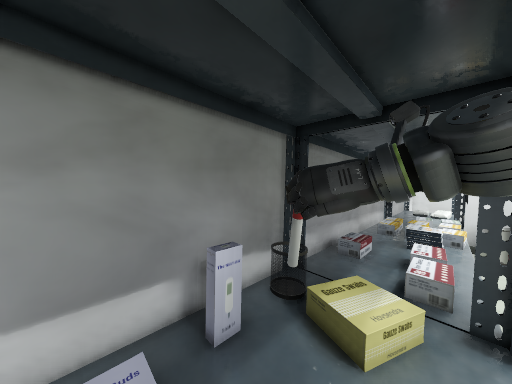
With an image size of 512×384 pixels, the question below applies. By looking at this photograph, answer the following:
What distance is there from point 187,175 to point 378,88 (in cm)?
35.9

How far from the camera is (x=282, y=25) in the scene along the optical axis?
0.582ft

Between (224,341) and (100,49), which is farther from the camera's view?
(224,341)

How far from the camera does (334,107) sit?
1.316 feet

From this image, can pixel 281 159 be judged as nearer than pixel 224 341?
No

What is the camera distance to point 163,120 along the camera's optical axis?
0.298 meters

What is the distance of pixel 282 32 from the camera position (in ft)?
0.609

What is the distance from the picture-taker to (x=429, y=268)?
0.431 metres

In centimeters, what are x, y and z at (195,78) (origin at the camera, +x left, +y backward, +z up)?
(9.7, -30.4, 18.3)

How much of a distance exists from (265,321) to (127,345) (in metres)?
0.209

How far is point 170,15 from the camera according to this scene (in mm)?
190

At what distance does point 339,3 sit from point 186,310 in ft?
1.530

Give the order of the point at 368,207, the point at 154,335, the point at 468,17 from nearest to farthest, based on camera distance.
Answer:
the point at 468,17
the point at 154,335
the point at 368,207

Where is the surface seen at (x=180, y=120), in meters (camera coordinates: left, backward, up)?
(0.127, -0.316, 0.120)

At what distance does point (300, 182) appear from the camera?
0.239m

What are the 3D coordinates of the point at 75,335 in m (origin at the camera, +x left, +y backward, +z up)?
(0.227, -0.237, -0.180)

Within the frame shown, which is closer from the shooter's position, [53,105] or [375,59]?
[53,105]

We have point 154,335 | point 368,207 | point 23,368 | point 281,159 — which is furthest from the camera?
point 368,207

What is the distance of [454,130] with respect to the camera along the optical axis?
0.492 feet

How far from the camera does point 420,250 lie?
55.5cm

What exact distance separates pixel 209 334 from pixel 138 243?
0.561 ft

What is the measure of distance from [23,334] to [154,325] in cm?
14.5

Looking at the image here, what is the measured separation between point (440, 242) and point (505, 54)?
0.658m
